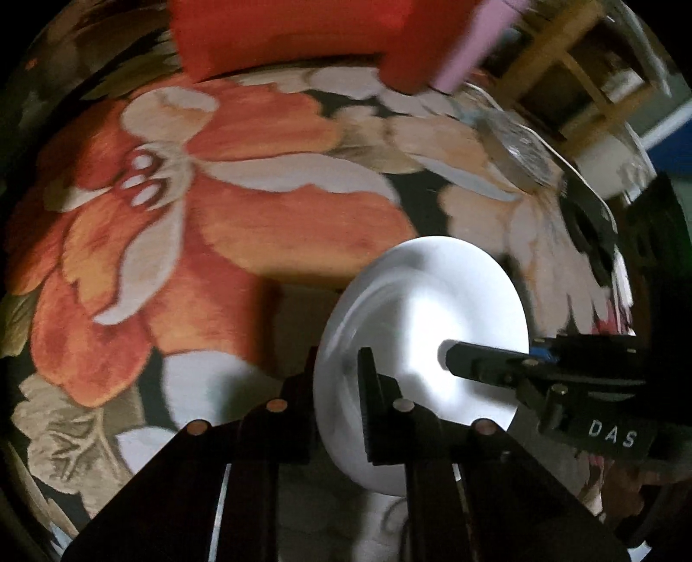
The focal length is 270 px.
Operator: What's the length of the vector from point (522, 199) to the floral rug at (268, 225)?
Robot: About 31.5 cm
Operator: What's the length of the vector from point (542, 218) to point (314, 236)?
Robot: About 32.5 cm
Operator: What's the length of the vector from point (278, 388) to point (552, 156)?
Robot: About 66.6 cm
Operator: What's the length of the vector from point (226, 166) to point (139, 397)?
Robot: About 16.8 cm
Operator: How far into the scene is point (314, 236), counting from the camera?
Robot: About 17.5 cm
Operator: From the camera, how far is the floral rug at (268, 225)?
Robot: About 16.7 cm
Operator: Check whether the distance from the camera to point (139, 397) is below 20 cm.
Robot: Yes
